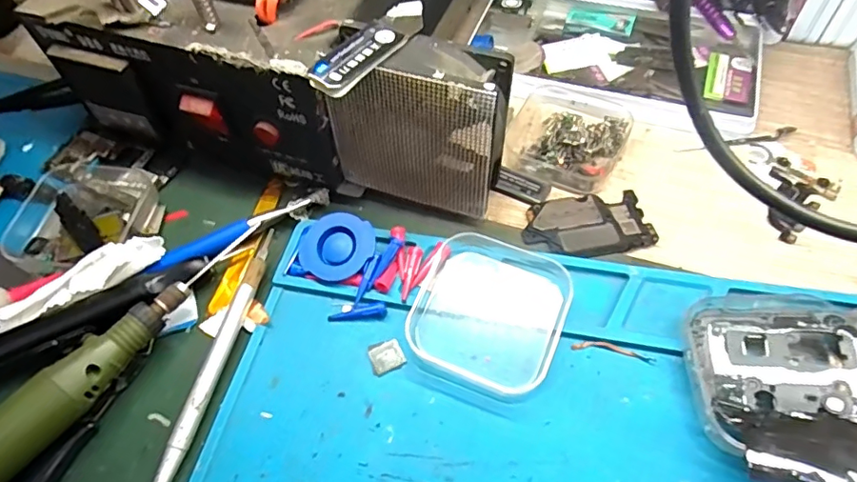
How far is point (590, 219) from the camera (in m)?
0.273
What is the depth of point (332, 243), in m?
0.261
